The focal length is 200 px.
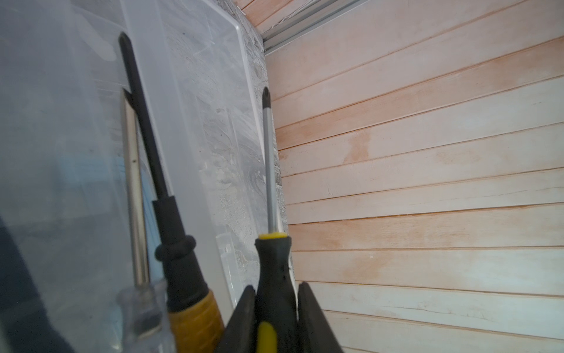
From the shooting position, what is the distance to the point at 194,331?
7.7 centimetres

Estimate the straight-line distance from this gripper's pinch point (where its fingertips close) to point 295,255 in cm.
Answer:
44.9

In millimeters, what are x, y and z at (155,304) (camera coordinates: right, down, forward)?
(-44, 42, 72)

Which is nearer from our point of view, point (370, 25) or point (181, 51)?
point (181, 51)

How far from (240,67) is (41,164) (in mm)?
312

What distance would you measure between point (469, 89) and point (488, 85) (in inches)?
1.01

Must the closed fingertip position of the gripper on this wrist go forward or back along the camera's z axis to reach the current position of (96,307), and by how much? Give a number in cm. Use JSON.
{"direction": "forward", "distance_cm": 5.1}

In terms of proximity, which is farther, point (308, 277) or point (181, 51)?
point (308, 277)

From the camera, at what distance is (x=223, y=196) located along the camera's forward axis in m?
0.279

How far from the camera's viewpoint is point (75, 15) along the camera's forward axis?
0.160 meters

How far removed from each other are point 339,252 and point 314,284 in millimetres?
105

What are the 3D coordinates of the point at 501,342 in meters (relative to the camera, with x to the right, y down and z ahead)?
(0.410, 0.270, 0.357)

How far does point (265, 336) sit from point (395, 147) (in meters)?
0.444

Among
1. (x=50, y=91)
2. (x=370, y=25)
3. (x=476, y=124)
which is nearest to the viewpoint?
(x=50, y=91)

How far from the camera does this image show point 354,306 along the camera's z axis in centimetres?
46.3

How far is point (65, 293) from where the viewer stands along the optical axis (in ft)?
0.434

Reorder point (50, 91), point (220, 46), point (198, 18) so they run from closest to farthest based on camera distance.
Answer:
point (50, 91)
point (198, 18)
point (220, 46)

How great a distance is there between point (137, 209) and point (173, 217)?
0.013 metres

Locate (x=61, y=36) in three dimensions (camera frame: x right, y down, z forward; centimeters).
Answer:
(-16.3, -10.4, 15.0)

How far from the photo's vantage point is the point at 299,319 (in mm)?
82

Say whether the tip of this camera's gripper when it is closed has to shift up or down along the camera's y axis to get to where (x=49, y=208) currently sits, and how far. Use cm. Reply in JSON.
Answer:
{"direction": "up", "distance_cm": 3.5}

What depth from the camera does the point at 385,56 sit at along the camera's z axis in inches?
16.40

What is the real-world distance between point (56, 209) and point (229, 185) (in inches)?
7.00

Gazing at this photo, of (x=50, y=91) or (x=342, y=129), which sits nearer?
(x=50, y=91)

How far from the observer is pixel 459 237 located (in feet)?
1.236

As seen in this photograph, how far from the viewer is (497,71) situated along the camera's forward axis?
34.5cm

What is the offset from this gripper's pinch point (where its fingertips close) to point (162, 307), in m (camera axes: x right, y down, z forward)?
(-0.042, -0.007, -0.020)
